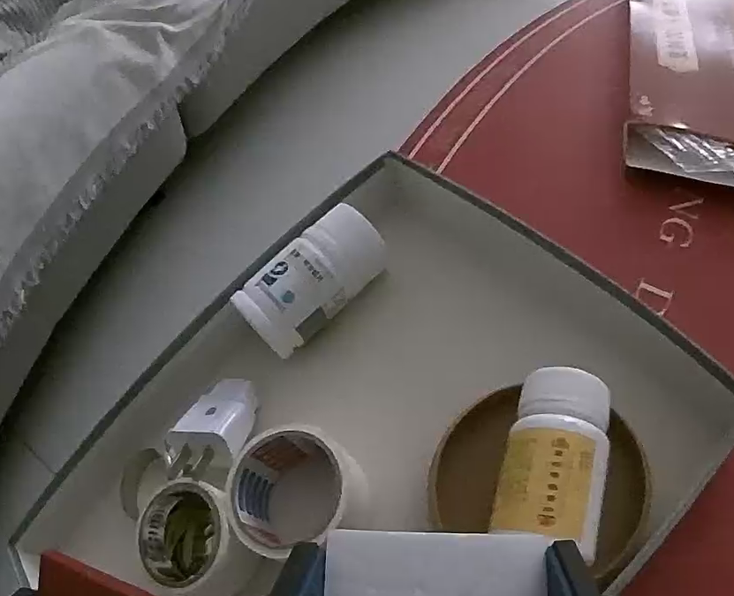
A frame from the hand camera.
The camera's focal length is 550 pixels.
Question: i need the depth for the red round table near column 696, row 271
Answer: I'd say 0.226 m.

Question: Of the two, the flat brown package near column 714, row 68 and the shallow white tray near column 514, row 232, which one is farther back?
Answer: The flat brown package is further.

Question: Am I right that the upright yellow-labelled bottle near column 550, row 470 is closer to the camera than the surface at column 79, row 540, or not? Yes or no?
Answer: yes

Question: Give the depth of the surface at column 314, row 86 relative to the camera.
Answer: Somewhere near 1.187 m.

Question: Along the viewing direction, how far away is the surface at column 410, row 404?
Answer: Roughly 0.224 m.

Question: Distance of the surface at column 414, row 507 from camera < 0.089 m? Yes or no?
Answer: no

